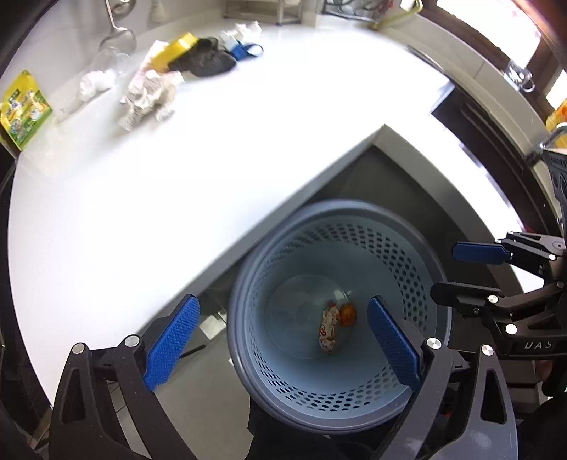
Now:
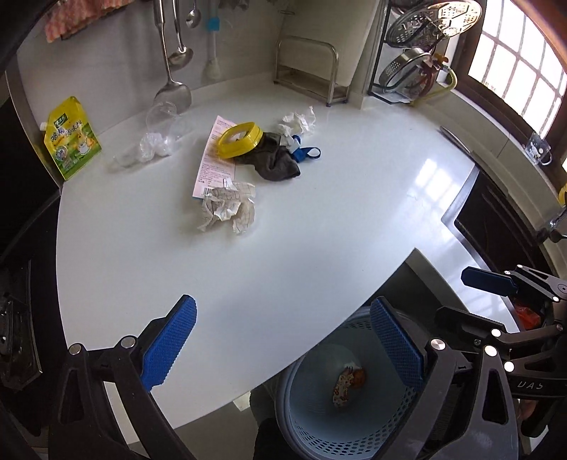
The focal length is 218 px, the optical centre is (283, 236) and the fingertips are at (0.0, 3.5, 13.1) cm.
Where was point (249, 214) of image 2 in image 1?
[172, 98]
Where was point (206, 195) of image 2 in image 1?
[128, 91]
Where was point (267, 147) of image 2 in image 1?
[202, 50]
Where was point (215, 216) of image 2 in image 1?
[136, 107]
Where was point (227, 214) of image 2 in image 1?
[148, 101]
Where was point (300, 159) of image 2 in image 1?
[240, 57]
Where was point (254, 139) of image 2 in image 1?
[186, 43]
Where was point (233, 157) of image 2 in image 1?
[167, 66]
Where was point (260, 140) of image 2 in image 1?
[194, 44]
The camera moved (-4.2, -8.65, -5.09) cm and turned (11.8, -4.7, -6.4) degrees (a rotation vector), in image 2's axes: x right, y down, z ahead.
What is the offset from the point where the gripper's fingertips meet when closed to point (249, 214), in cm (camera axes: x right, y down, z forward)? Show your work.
In image 1: (172, 98)
Lens distortion: too large to triangulate
Depth by eye ≈ 24.7 cm
Right of the camera = (x − centre x) × depth ÷ focal length = (249 − 283) × 24.7 ÷ 218 = -3.9 cm
Down from the camera = (y − centre y) × depth ÷ focal length = (214 − 236) × 24.7 ÷ 218 = -2.5 cm
Offset = (right, down, depth) − fingertips = (-3.9, -2.5, 24.7) − (0.0, 3.5, 13.1) = (-3.9, -6.0, 11.6) cm
Between the fingers? no
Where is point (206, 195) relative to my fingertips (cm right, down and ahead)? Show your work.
In image 1: (128, 91)
Lens distortion: too large to triangulate
Depth by eye ≈ 23.3 cm
Right of the camera ≈ -8.7 cm
Down from the camera ≈ -4.6 cm
Offset = (right, down, depth) − fingertips = (-8.7, -4.6, 23.3) − (0.0, 3.5, 13.1) = (-8.7, -8.1, 10.2) cm
Between the fingers? no
